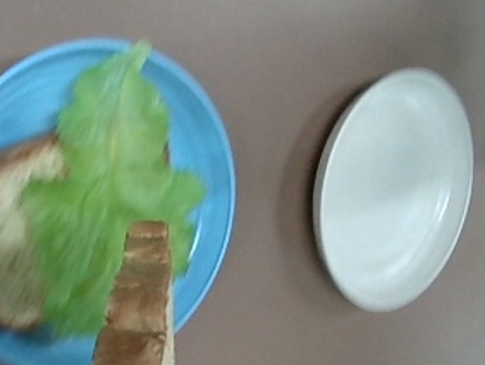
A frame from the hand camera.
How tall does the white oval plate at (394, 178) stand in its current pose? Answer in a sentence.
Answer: The white oval plate at (394, 178) stands 2.4 cm high.
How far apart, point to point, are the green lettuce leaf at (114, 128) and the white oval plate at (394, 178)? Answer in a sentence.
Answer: The estimated distance from the white oval plate at (394, 178) to the green lettuce leaf at (114, 128) is 29.9 cm.
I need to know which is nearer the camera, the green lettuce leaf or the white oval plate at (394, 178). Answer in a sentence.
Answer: Between the white oval plate at (394, 178) and the green lettuce leaf, the nearer to the camera turns out to be the green lettuce leaf.
